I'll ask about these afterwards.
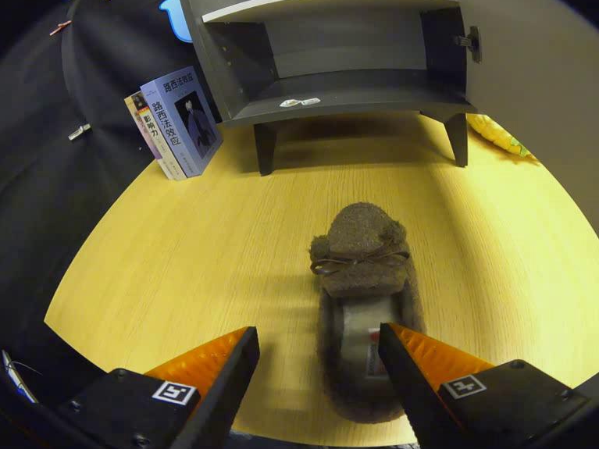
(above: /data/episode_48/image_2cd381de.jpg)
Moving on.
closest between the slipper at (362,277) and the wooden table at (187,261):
The slipper
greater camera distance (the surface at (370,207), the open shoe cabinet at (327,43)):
The open shoe cabinet at (327,43)
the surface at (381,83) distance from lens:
0.351 m
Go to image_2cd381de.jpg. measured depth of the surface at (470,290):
0.201 m
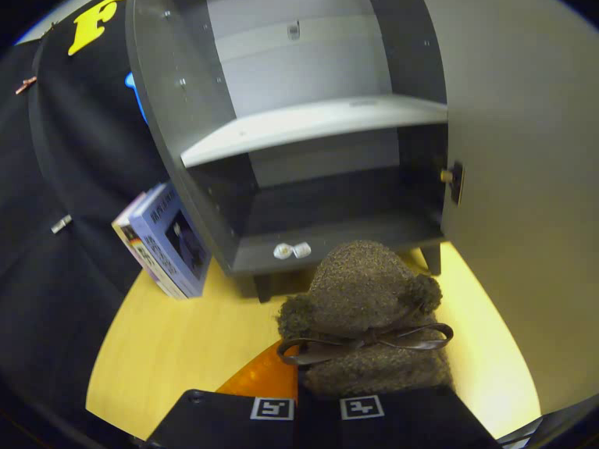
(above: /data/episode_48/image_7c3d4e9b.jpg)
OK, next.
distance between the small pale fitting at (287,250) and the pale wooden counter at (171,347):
0.327 m
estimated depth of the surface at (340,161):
0.576 m
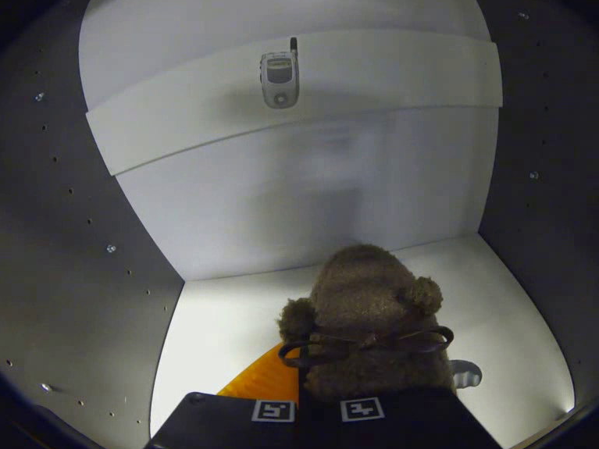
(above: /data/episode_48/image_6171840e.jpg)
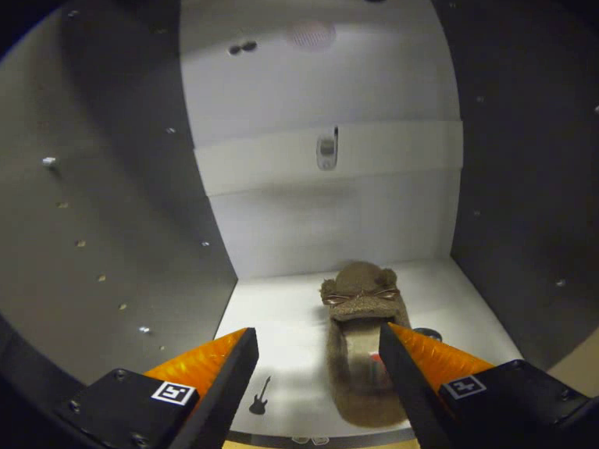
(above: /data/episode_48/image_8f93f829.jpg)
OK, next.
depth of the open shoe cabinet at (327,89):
0.251 m
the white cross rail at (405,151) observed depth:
0.277 m
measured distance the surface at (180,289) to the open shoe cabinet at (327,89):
0.294 m
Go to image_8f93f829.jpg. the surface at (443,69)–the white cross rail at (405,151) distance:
0.138 m
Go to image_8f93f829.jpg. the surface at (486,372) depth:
0.061 m
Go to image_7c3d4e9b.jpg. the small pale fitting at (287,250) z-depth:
0.391 m
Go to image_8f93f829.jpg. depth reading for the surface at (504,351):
0.162 m
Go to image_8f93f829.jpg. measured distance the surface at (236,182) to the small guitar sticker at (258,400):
0.286 m
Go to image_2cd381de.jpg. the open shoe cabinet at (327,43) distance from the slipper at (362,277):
0.567 m
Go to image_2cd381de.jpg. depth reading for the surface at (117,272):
0.335 m
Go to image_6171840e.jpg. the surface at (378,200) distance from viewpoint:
0.199 m
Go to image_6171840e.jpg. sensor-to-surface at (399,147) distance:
0.168 m
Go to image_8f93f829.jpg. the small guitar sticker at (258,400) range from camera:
0.188 m
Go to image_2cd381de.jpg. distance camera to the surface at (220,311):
0.250 m
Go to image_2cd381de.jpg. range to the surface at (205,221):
0.376 m
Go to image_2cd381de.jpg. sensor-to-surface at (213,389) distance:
0.076 m
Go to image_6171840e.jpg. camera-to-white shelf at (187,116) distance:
0.151 m
